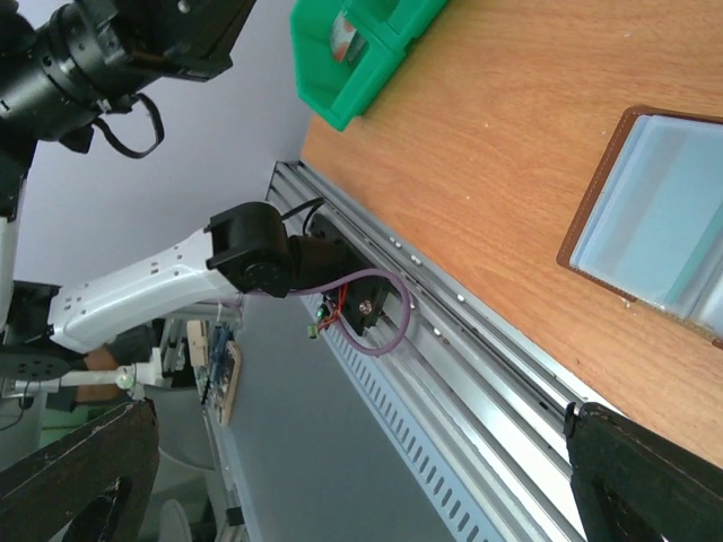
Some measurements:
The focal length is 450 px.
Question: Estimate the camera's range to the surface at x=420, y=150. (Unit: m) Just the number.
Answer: 0.44

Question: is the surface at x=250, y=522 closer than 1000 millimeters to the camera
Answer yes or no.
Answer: Yes.

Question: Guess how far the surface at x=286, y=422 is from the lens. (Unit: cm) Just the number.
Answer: 62

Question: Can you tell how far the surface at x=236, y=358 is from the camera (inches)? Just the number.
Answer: 31

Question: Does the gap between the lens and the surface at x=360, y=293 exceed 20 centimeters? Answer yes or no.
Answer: Yes.

